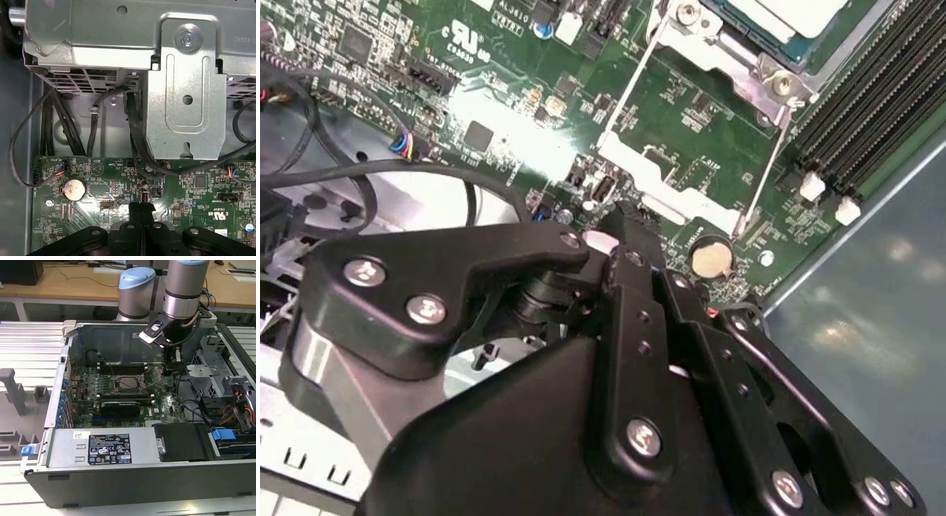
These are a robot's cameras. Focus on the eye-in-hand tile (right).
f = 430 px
> Would the coin battery at (x=713, y=255) be farther from the viewpoint than the silvery cpu cover at (x=738, y=59)? True or false?
True
> What's the distance from my viewpoint to pixel (x=815, y=483)?
It's about 88 millimeters away.
> 93 millimeters — is pixel (x=828, y=322) closer than that to the camera? True or false?
False
